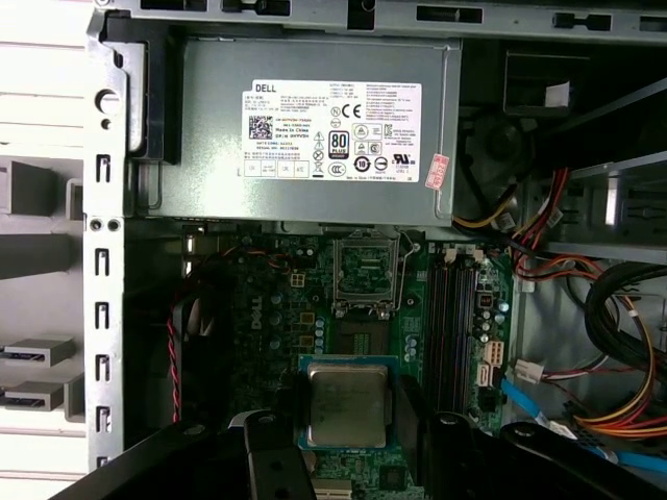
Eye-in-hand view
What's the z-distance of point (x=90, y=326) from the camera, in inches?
approx. 6.6 inches
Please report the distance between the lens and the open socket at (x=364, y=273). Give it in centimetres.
approx. 32.4 centimetres
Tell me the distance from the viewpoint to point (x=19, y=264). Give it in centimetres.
approx. 28.1 centimetres
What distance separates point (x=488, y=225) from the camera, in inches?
approx. 12.8 inches
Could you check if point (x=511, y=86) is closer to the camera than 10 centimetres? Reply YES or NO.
NO
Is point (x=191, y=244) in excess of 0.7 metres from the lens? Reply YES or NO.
NO
